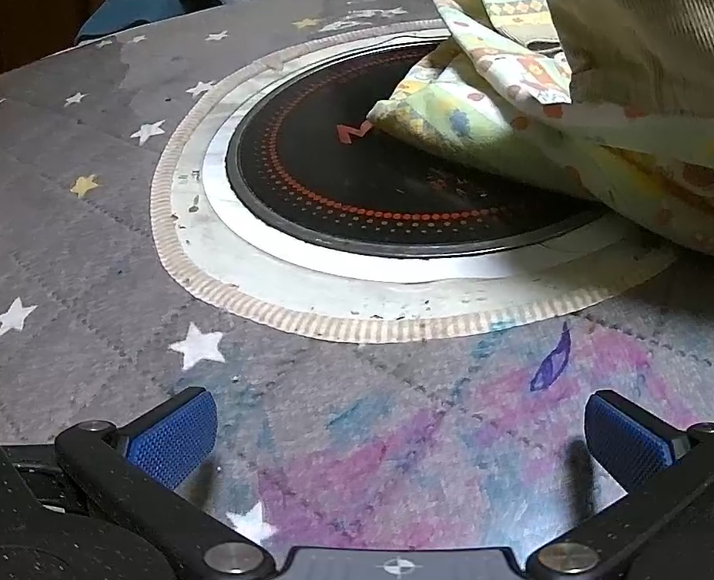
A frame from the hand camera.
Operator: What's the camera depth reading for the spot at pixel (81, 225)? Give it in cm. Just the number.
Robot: 28.7
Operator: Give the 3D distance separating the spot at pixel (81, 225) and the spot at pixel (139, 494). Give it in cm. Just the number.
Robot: 24.9
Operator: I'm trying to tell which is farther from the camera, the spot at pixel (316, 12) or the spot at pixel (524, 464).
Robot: spot at pixel (316, 12)
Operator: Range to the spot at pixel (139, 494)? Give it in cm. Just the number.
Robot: 7.7
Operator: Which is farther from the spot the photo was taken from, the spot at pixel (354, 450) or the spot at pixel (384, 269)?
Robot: spot at pixel (384, 269)
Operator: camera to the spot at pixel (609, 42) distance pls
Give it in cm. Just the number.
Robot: 16.7
